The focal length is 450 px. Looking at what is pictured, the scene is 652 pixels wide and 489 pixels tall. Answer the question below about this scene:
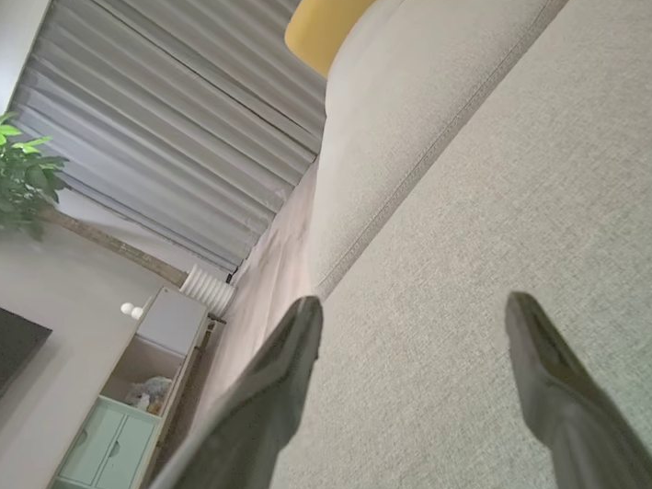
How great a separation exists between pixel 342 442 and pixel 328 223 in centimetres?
47.8

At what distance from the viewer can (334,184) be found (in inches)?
31.26

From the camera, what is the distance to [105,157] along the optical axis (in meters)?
3.947

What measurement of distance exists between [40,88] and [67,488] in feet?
9.630

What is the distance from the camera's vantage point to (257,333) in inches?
93.64

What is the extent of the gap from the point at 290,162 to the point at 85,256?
1638 mm

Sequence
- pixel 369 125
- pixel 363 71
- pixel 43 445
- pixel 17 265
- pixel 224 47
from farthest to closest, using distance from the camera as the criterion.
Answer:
pixel 224 47
pixel 17 265
pixel 43 445
pixel 363 71
pixel 369 125

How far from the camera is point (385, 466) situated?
21.7 cm

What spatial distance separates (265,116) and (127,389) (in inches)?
85.51

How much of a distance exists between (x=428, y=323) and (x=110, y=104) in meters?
4.035

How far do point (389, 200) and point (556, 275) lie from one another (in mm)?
427

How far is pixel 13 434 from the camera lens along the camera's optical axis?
2.388 meters

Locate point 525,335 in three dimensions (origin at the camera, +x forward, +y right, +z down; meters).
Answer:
(0.082, 0.039, 0.018)

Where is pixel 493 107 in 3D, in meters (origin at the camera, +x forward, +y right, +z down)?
(0.364, 0.137, -0.114)

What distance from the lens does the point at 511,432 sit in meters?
0.163

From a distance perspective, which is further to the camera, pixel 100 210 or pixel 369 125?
pixel 100 210

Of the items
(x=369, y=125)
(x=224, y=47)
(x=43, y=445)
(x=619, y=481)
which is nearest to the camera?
(x=619, y=481)

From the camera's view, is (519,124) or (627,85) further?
(519,124)

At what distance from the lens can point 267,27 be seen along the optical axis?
3468 mm

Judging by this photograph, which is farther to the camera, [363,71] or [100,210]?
[100,210]

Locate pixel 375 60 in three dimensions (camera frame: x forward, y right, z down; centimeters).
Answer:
(113.8, 12.4, -45.3)

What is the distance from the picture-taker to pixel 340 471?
250 millimetres

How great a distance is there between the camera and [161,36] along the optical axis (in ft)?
11.605
